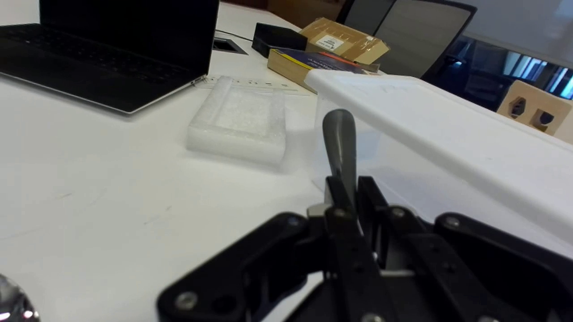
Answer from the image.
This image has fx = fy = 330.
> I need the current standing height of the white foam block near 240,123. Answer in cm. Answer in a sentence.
As it sits, the white foam block near 240,123 is 2.9 cm tall.
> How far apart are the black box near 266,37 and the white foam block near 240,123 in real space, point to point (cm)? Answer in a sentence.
The estimated distance from the white foam block near 240,123 to the black box near 266,37 is 61.5 cm.
